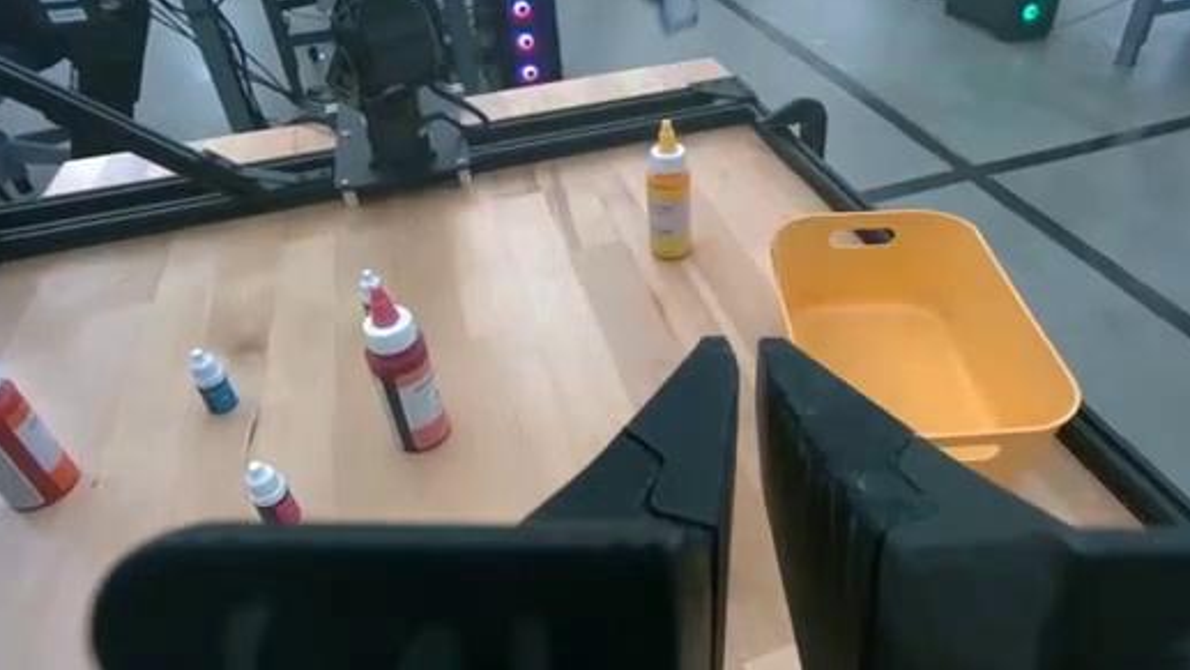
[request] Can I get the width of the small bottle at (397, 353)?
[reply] 3.3 cm or so.
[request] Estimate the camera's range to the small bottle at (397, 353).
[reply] Roughly 42.5 cm.
